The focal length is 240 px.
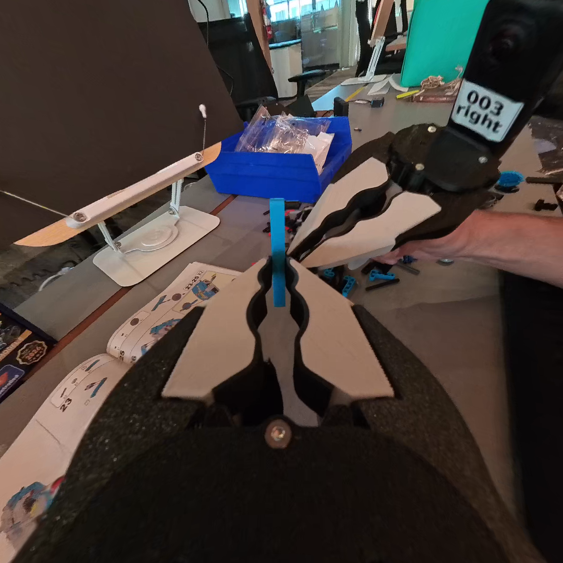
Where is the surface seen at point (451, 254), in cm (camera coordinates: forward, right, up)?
(23.4, 16.9, 2.7)

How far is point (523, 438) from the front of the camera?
0.603 feet

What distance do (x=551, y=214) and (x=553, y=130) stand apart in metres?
0.82

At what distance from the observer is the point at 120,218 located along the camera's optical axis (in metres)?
2.06

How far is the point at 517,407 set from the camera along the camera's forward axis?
0.20m

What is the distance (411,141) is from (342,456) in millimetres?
208

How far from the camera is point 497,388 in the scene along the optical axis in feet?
0.71

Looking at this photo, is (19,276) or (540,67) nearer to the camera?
(540,67)

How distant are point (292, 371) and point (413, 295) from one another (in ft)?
0.59

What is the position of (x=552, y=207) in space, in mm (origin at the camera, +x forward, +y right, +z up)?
(362, 416, 114)

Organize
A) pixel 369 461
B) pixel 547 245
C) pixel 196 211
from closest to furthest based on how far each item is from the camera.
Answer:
pixel 369 461 < pixel 547 245 < pixel 196 211

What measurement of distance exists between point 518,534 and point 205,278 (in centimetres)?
38.0

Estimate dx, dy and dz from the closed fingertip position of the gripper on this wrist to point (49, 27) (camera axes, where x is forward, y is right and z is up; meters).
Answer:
(0.116, -0.264, 0.274)

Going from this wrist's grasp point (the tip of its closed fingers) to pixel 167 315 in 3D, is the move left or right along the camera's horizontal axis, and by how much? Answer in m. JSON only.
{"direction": "left", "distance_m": 0.158}

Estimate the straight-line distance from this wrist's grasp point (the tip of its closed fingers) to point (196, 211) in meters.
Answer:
0.46

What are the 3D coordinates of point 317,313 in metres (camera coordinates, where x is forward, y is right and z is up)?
(0.091, 0.014, -0.012)

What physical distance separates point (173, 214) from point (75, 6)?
0.30 m

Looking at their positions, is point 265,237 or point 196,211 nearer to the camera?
point 265,237

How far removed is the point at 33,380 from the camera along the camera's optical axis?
30.1 cm

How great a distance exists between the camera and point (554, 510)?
15.3cm

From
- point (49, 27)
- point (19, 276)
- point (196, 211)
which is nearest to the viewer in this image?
point (49, 27)

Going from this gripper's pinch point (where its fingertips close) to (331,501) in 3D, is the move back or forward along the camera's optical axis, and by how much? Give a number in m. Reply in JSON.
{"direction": "back", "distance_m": 0.110}

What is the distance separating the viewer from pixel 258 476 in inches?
1.78

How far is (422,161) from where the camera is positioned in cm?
16.7

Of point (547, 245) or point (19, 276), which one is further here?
point (19, 276)

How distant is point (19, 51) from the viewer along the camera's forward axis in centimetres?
25.6

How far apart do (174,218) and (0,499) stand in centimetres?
46.0
